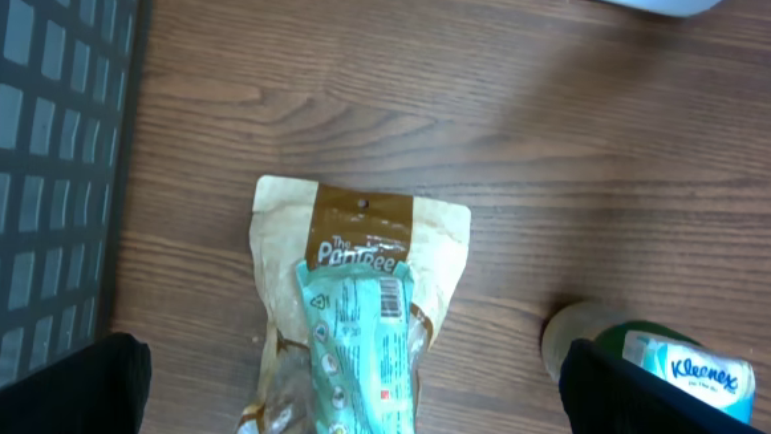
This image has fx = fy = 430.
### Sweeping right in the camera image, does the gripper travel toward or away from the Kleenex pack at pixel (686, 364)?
toward

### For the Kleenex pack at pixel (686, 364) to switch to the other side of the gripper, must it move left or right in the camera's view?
left

